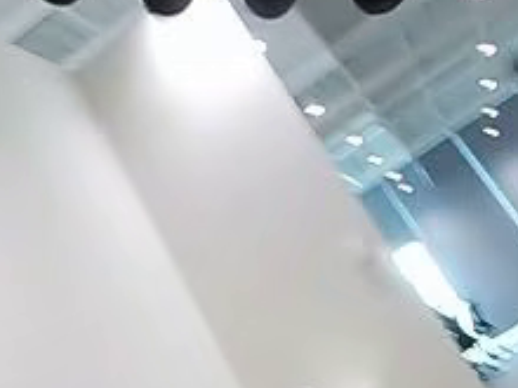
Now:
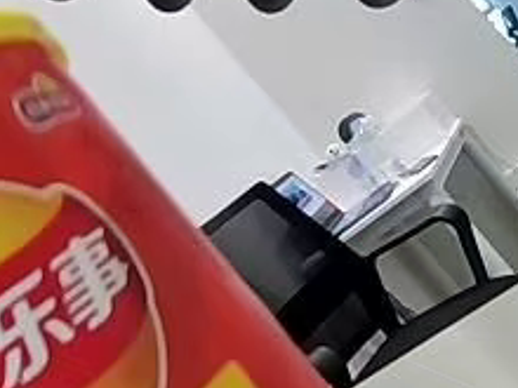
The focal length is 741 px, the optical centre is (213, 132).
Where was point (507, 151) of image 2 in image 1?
out of view
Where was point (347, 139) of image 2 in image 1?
out of view
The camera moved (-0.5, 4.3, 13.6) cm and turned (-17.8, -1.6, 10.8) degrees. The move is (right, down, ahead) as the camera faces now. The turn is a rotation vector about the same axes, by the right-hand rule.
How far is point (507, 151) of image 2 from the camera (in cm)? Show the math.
In image 1: out of view, so can't triangulate
Depth by eye ≈ 183.0 cm
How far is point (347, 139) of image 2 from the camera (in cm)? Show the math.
In image 1: out of view, so can't triangulate
Depth by eye ≈ 197.5 cm
